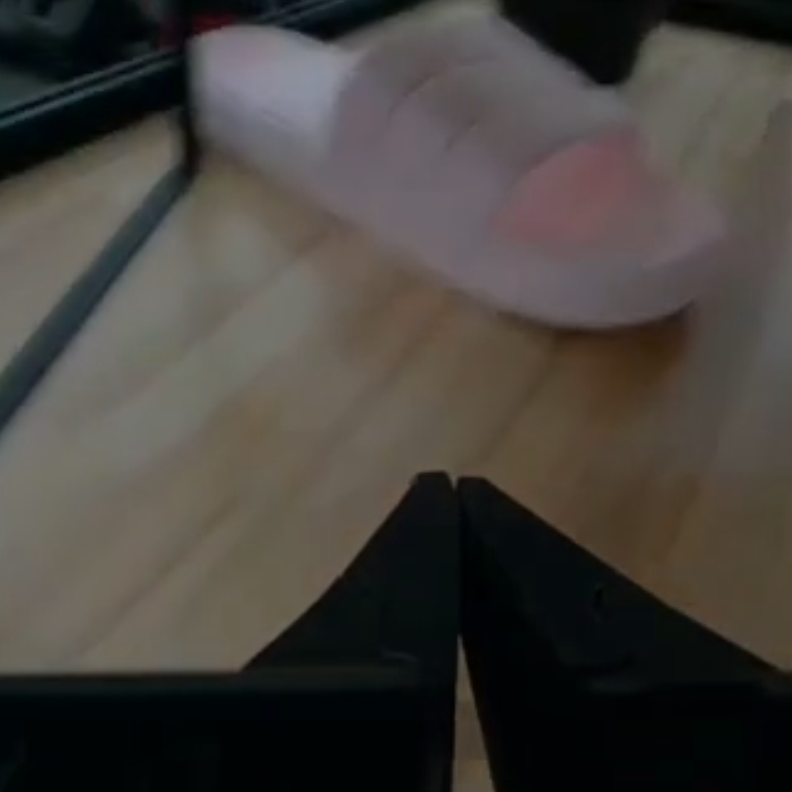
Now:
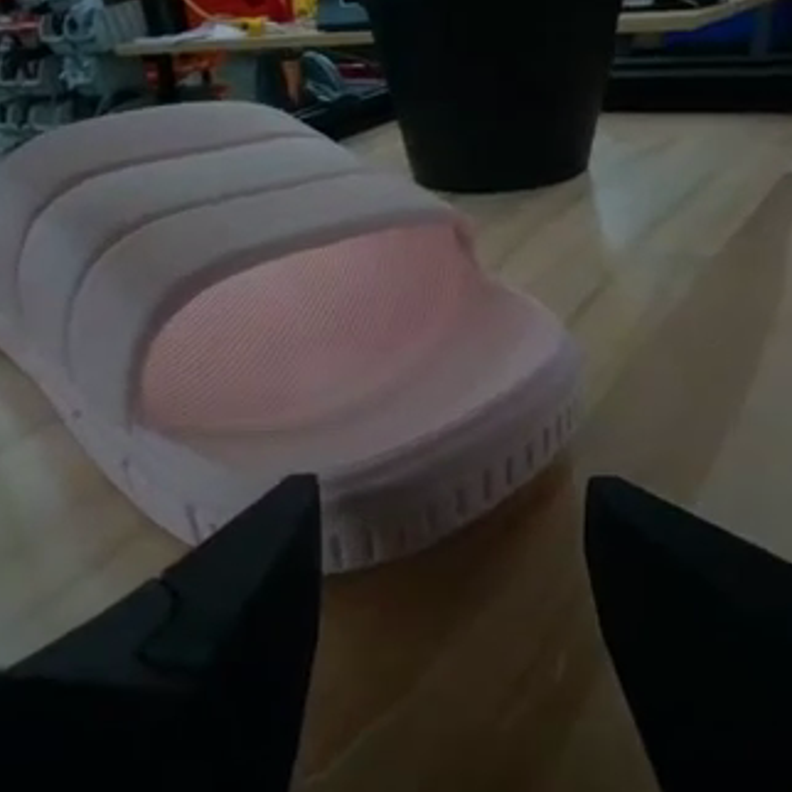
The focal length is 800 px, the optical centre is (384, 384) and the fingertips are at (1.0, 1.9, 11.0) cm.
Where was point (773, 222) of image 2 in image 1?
[777, 138]
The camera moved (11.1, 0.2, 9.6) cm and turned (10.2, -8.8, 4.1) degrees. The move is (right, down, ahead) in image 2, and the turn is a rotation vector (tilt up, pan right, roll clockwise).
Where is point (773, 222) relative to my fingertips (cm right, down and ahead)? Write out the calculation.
Match in image 1: (777, 138)
Lens distortion: small
Corrected for the turn = (777, 138) rotated by (-10.2, 8.8, -4.1) degrees = (907, 240)
Parallax in x = 907 - 773 = 134 px
Pixels from centre = 907 - 384 = 523 px
Depth = (focal length × move right - pixels from centre × move ahead) / parallax = (800 × 11.1 - 523 × 9.6) / 134 = (8880 - 5020.8) / 134 = 3859.2 / 134 = 28.8 cm
Right of the camera = (x - centre x) × depth / focal length = (773 - 384) × 28.8 / 800 = 14.0 cm
Down from the camera = (y - centre y) × depth / focal length = (222 - 384) × 28.8 / 800 = -5.8 cm
From the fingertips = (right, down, depth) - fingertips = (14.0, -5.8, 28.8) - (1.0, 1.9, 11.0) = (13.0, -7.7, 17.8) cm
If I closed now, would that point be between the fingertips? no
